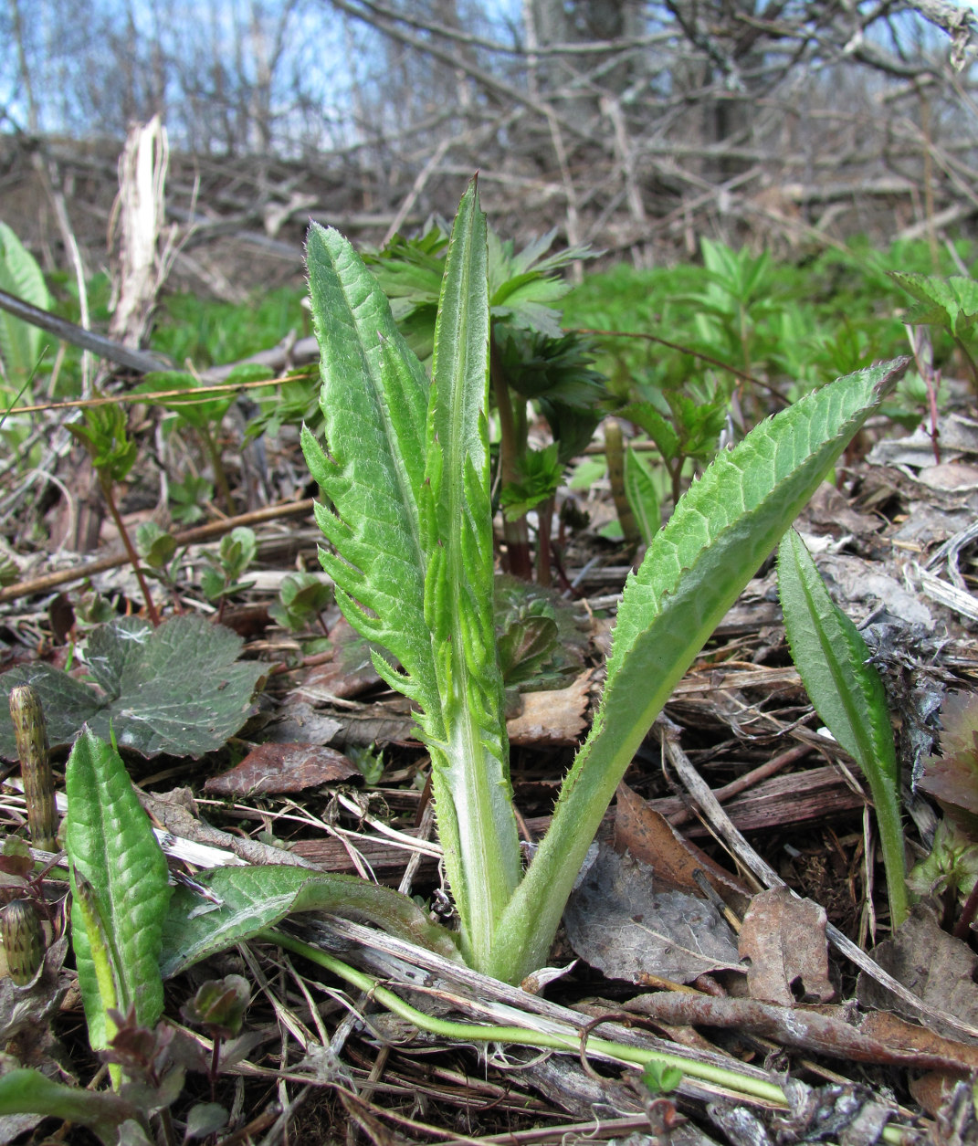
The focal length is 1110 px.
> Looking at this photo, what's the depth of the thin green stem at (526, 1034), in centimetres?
~21.1 cm
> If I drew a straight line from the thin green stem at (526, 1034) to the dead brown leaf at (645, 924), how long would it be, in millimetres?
~40 mm
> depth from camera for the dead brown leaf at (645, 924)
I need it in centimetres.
~23.9 cm
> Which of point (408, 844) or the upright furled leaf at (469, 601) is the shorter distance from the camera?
the upright furled leaf at (469, 601)
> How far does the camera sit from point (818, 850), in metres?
~0.267 m
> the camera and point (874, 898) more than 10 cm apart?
yes
